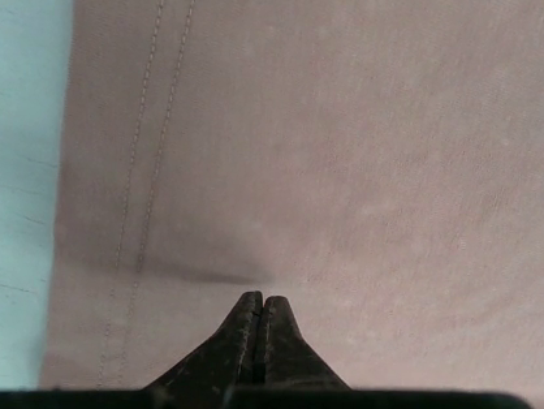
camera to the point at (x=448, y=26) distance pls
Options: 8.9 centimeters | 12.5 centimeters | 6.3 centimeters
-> 12.5 centimeters
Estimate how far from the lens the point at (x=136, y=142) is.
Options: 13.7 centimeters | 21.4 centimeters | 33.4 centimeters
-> 13.7 centimeters
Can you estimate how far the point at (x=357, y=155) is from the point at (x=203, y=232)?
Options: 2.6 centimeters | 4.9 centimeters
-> 4.9 centimeters
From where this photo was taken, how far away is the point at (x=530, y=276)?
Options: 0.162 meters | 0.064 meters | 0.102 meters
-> 0.162 meters
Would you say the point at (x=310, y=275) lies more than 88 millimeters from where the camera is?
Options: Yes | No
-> Yes
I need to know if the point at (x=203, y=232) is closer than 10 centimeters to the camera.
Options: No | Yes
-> No
